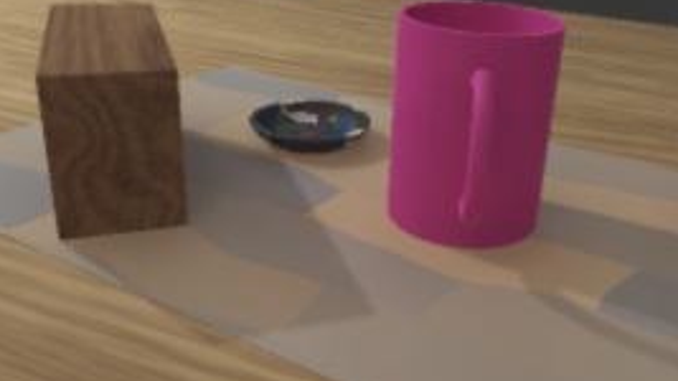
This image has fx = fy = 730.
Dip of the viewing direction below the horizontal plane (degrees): 25
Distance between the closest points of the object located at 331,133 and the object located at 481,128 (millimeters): 57
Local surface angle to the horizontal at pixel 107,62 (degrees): 1
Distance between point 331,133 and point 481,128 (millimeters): 212
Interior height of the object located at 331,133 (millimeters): 12
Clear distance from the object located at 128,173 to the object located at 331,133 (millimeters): 53
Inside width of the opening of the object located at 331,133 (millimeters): 74
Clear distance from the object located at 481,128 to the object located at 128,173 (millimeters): 107
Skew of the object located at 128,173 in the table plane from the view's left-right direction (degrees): 73
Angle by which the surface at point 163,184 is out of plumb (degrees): 0
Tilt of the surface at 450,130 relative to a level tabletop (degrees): 90
